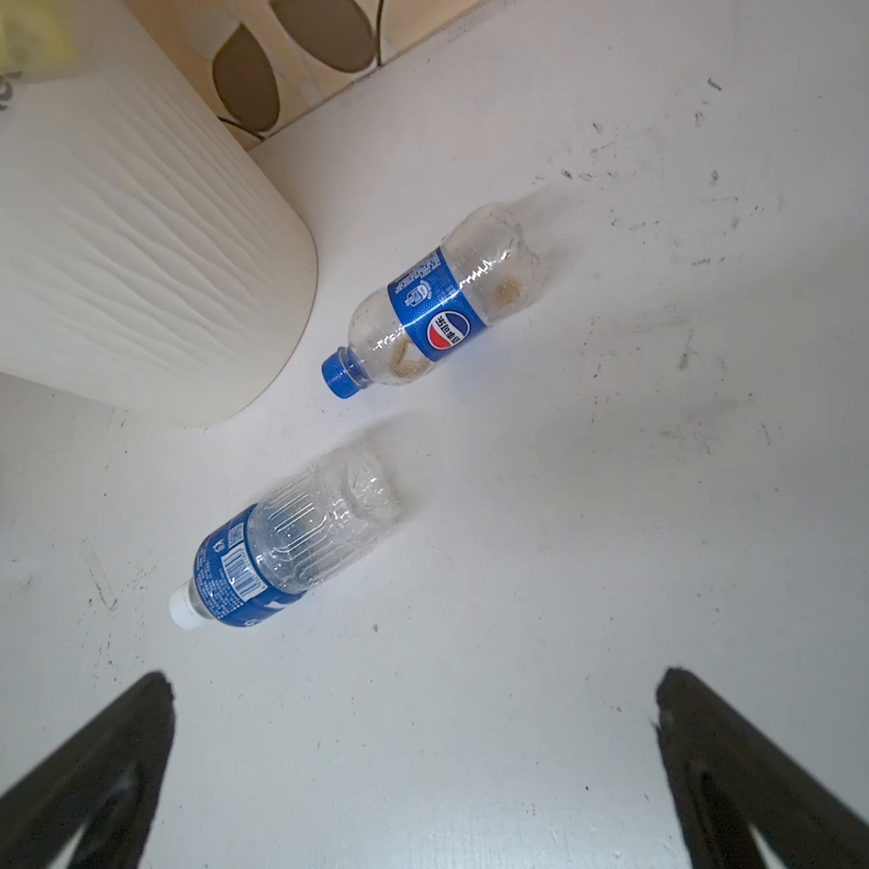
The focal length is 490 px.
If the white-capped bottle at (277,556) and the Pepsi bottle at (438,308) were both pushed leftward across the camera's view, which of the Pepsi bottle at (438,308) or the white-capped bottle at (277,556) would be in the lead? the white-capped bottle
To shift a zoomed-in viewing window from the white-capped bottle at (277,556) over to the Pepsi bottle at (438,308), would the window move right or left? right
